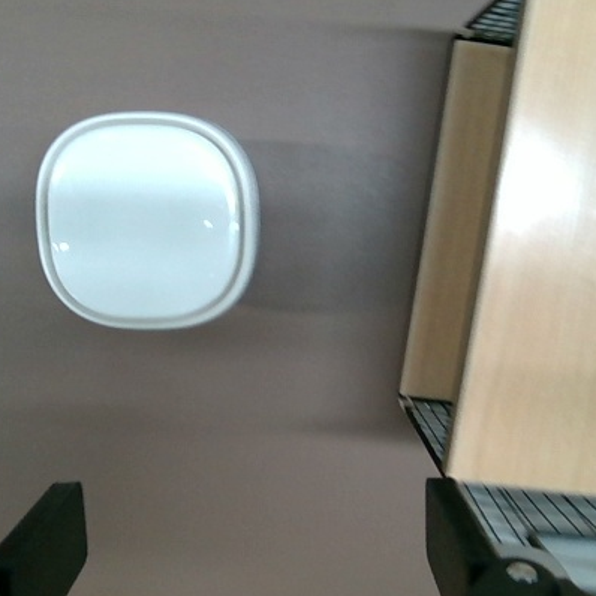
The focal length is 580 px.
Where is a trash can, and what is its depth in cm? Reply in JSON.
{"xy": [149, 217], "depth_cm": 34.4}
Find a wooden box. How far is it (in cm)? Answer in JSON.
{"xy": [589, 246], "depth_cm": 32.3}
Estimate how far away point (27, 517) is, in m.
0.119
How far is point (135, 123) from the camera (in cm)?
33.9
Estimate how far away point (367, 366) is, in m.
0.499
